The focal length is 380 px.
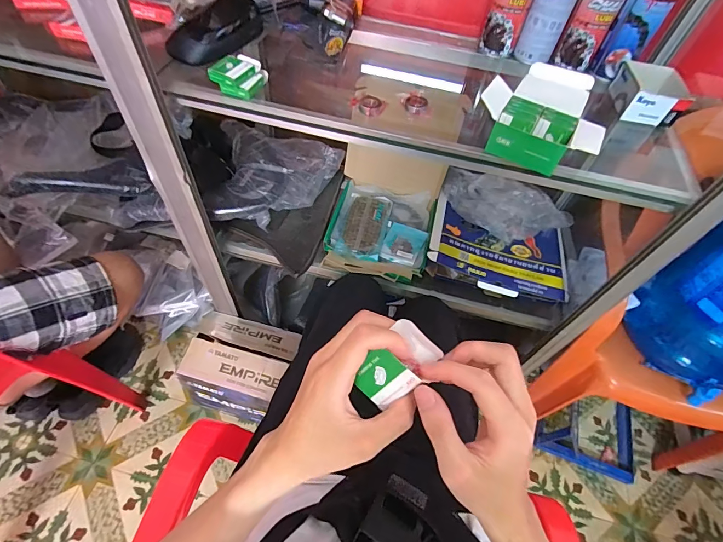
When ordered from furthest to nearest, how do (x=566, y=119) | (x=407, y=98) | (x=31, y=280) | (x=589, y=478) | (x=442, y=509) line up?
(x=589, y=478) → (x=31, y=280) → (x=407, y=98) → (x=566, y=119) → (x=442, y=509)

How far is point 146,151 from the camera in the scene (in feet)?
1.97

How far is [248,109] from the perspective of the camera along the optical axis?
0.56 m

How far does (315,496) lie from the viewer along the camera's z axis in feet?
1.48

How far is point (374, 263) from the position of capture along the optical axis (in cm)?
81.4

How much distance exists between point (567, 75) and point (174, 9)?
2.106ft

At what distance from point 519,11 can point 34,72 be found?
3.653ft

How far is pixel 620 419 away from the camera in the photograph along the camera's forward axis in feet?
3.67

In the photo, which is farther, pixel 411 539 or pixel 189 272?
pixel 189 272

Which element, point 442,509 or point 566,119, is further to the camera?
point 566,119

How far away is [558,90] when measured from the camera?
0.53m

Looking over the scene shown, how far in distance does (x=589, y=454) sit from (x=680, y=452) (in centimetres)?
21.1

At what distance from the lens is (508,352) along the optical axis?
28.2cm

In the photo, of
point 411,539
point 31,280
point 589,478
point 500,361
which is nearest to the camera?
point 500,361

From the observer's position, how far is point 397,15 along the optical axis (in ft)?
4.40

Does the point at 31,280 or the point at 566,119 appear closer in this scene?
the point at 566,119

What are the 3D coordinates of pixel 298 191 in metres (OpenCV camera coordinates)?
(-0.143, -0.180, 0.862)

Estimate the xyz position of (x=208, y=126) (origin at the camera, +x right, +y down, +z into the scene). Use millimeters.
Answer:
(-401, -378, 998)

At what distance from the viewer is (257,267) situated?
1.18 meters

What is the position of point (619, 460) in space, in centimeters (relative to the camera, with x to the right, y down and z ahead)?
(71.9, 52.8, 106.0)

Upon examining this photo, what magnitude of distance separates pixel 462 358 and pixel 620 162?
0.72m

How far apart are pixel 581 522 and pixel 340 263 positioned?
3.014ft

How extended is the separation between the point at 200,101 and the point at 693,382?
3.289 feet
